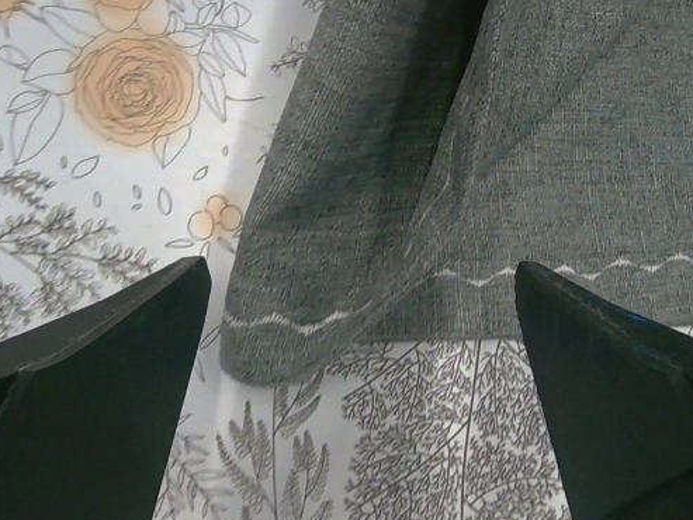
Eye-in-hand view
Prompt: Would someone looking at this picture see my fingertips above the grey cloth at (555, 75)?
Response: No

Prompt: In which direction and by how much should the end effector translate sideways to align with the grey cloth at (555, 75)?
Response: Right: 0.070 meters

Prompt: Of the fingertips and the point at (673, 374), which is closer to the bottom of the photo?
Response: The point at (673, 374)

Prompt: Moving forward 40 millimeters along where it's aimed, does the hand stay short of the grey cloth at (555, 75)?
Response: Yes

